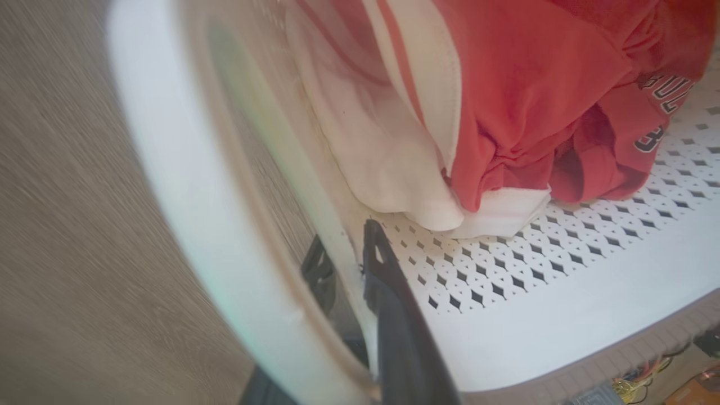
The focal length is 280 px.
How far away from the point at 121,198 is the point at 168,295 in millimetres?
123

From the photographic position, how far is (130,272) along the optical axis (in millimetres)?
268

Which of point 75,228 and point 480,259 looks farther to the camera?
point 75,228

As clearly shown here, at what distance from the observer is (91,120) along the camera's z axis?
0.20m

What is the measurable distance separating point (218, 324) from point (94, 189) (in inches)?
7.97

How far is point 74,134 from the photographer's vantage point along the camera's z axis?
0.20 m

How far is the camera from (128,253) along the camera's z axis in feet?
0.84

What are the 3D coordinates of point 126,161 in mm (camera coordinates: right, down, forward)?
(-185, -26, 215)

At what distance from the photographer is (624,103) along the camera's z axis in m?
0.14

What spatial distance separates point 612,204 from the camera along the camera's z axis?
15.7cm

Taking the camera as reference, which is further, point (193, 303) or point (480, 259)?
point (193, 303)

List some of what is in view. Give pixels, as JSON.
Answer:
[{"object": "white handle", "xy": [197, 197]}]

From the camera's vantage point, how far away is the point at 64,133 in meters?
0.20

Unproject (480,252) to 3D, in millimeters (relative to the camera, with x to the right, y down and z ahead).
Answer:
(71, 34, 159)

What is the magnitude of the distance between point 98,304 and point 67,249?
78 millimetres

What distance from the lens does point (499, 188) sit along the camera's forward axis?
144 mm

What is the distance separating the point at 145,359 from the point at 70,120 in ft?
1.00

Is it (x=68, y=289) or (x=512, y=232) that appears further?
(x=68, y=289)
